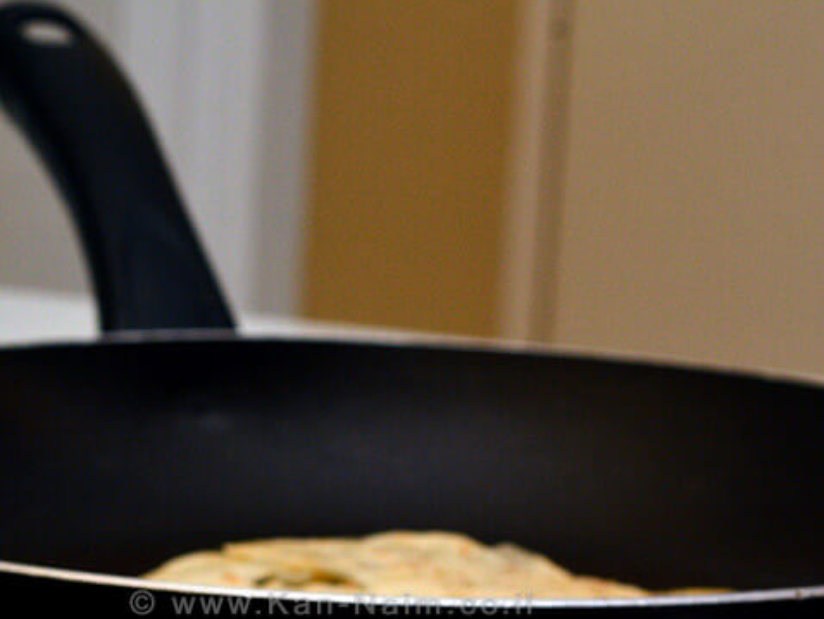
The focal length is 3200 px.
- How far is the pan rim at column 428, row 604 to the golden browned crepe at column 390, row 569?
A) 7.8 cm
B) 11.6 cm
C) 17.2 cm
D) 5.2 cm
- C) 17.2 cm
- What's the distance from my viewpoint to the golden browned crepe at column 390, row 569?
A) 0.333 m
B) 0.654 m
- B) 0.654 m
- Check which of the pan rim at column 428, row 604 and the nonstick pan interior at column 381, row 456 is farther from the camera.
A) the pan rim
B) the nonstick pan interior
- B) the nonstick pan interior
